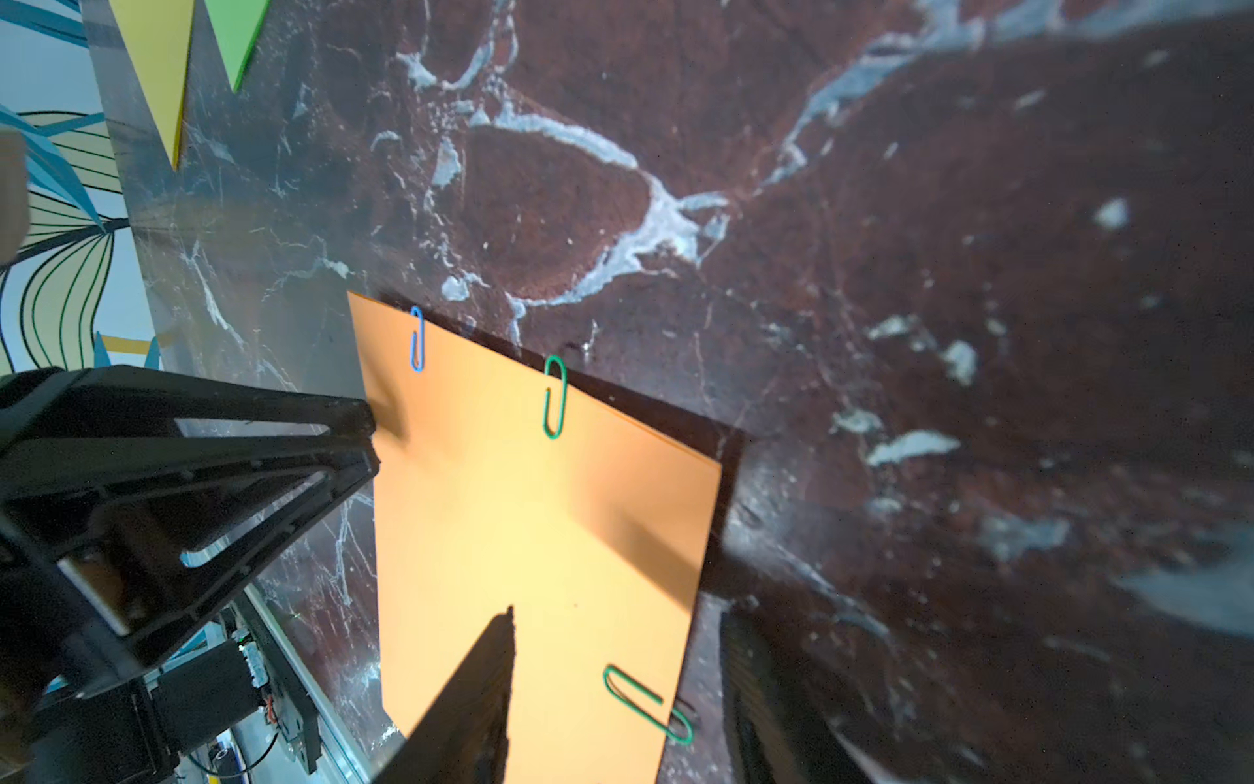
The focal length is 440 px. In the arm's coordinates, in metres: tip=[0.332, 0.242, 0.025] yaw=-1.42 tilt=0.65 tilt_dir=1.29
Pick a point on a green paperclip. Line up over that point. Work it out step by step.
Green paperclip: at (648, 702)
Going straight down, the gripper lands at: (654, 598)
Offset right in the picture ~ -0.002 m
Offset up in the picture ~ -0.031 m
Picture right, in the arm's axes = (cos(yaw), sin(yaw)) = (cos(-1.42), sin(-1.42)) = (0.150, -0.989)
Picture up, in the arm's axes = (-sin(yaw), cos(yaw)) = (0.989, 0.150)
Move = offset right * picture right + offset up * picture up = -0.002 * (0.150, -0.989) + (-0.031) * (0.989, 0.150) = (-0.031, -0.003) m
Target = tip + move = (0.332, 0.242) + (-0.031, -0.003) = (0.301, 0.239) m
Distance to move = sqrt((-0.031)**2 + (-0.003)**2) = 0.031 m
Lined up before moving (within 0.02 m)? 0.031 >= 0.02, so no
